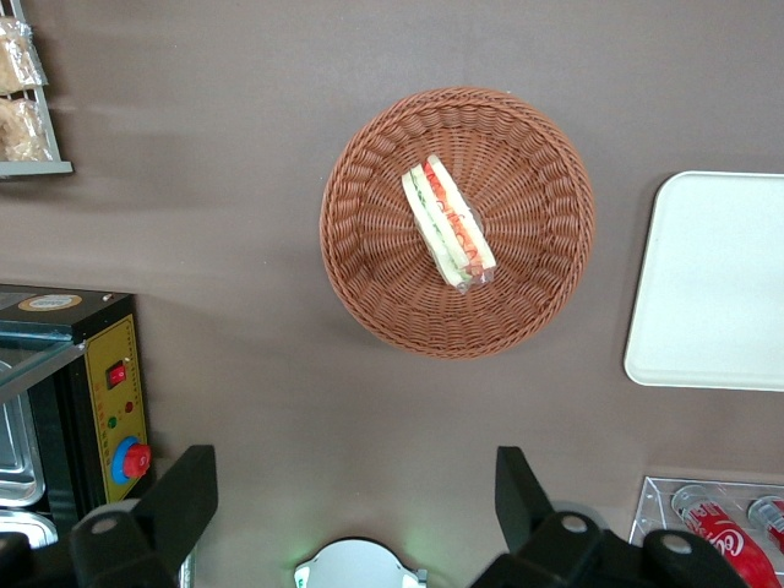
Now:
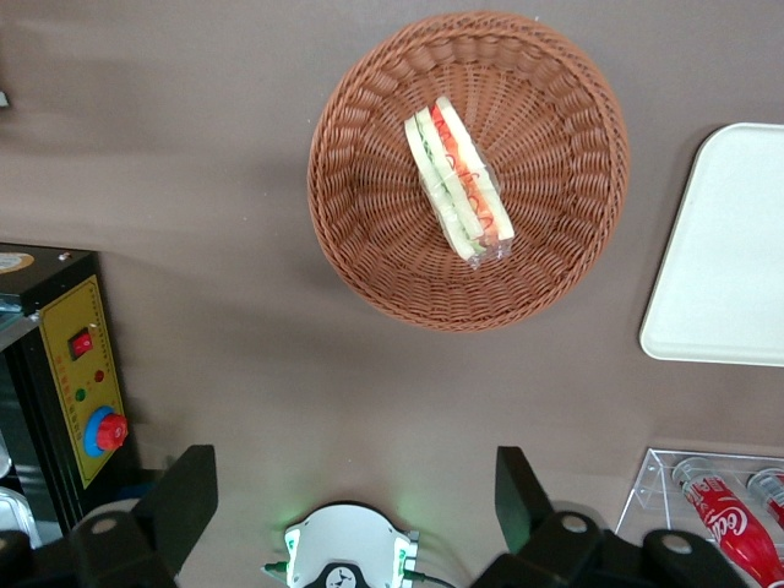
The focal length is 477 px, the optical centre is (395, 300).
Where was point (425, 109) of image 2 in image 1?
[419, 165]
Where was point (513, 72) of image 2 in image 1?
[492, 134]
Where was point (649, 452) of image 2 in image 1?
[646, 480]
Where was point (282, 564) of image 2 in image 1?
out of view
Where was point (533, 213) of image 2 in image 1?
[517, 252]
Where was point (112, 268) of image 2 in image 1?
[146, 309]
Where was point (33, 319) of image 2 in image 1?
[80, 347]
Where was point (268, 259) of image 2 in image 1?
[284, 298]
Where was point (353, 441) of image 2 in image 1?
[361, 473]
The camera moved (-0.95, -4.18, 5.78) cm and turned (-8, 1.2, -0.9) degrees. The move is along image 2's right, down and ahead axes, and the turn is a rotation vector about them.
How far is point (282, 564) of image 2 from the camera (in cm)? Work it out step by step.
Same point in image 1: out of view, so can't triangulate
Depth ≈ 74.9 cm
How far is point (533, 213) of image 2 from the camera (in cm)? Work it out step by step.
Same point in image 1: (517, 252)
Lens distortion: small
Without the rotation = (517, 252) rotated by (8, -1.2, 0.9) degrees = (510, 186)
Disparity in y = 186 − 213 = -27 px
Pixels from centre = 186 − 300 = -114 px
Depth = (focal length × move down − pixels from centre × move ahead) / disparity = (477 × (-4.18) − (-114) × 5.78) / (-27) = (-1993.86 − (-658.92)) / (-27) = -1334.94 / (-27) = 49.4 cm
